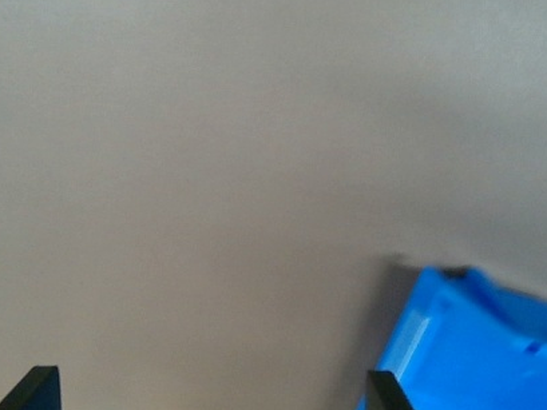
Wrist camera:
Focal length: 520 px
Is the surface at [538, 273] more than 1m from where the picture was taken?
No

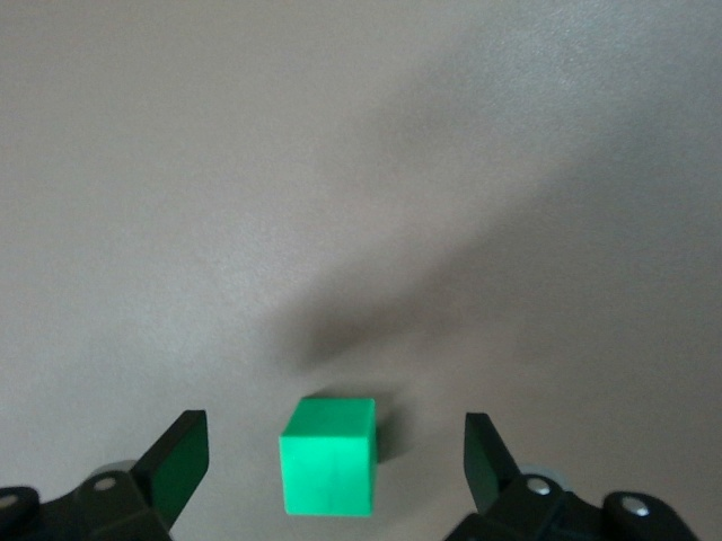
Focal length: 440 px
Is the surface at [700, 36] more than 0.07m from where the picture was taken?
Yes

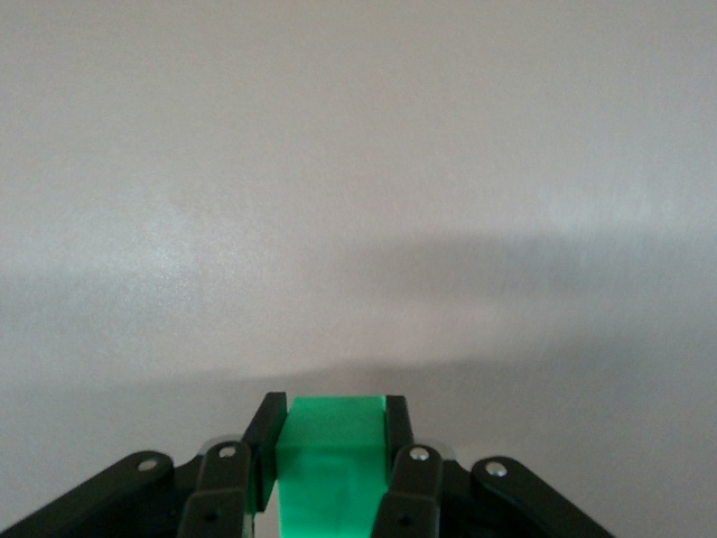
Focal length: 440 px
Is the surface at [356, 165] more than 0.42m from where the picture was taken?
No

